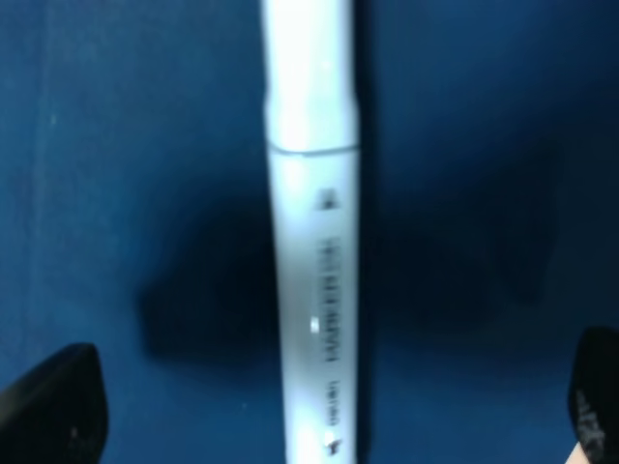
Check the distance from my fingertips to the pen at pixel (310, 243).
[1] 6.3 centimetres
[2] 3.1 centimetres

[2]

